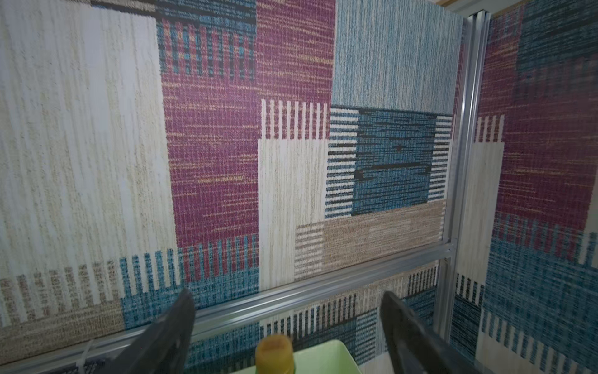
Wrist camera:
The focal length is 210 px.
which is deeper pixel (x=150, y=40) or pixel (x=335, y=292)
A: pixel (x=335, y=292)
B: pixel (x=150, y=40)
A
How far from the camera would you say pixel (x=162, y=285) is?
A: 13.0 inches
B: 44.9 inches
C: 24.2 inches
A
How far from the camera would you say pixel (x=531, y=194) is?
A: 30.6 inches
B: 6.1 inches
C: 10.5 inches
D: 17.9 inches
D
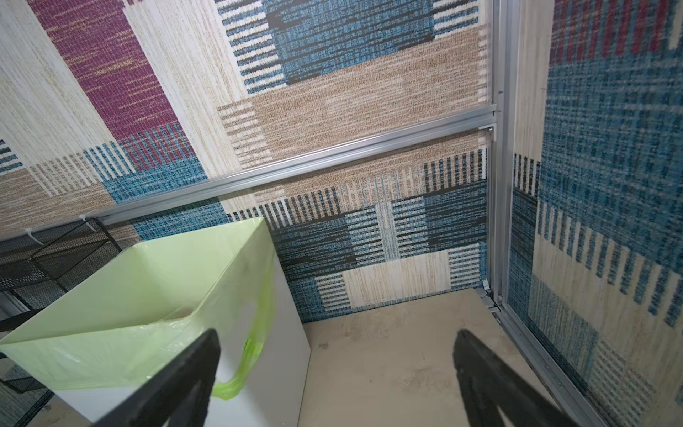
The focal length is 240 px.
which is deeper pixel (x=405, y=204) or pixel (x=390, y=20)
A: pixel (x=390, y=20)
B: pixel (x=405, y=204)
B
How far from the camera would you say pixel (x=499, y=22) is?
A: 10.1 inches
B: 14.4 inches
B
How far from the camera would you say pixel (x=417, y=264) is?
A: 15.6 inches
B: 22.5 inches
C: 10.8 inches
B
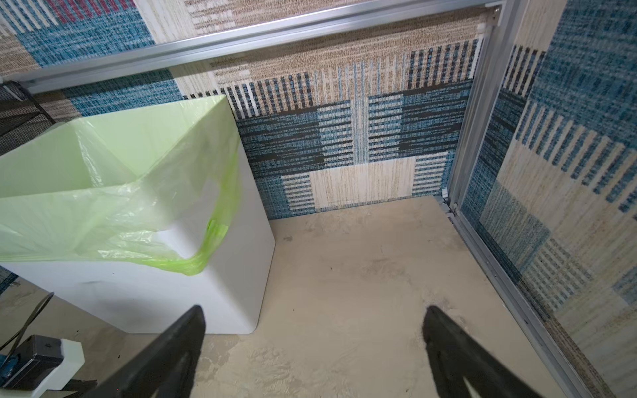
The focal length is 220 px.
which is deeper pixel (x=291, y=157) or pixel (x=191, y=115)
A: pixel (x=191, y=115)
B: pixel (x=291, y=157)
B
How far from the camera would you say pixel (x=156, y=152) is?
A: 29.6 inches
B: 4.5 inches
C: 8.4 inches
D: 15.8 inches
D
How far from the camera would you say pixel (x=289, y=352) is?
A: 14.2 inches
B: 6.6 inches
C: 9.7 inches
A
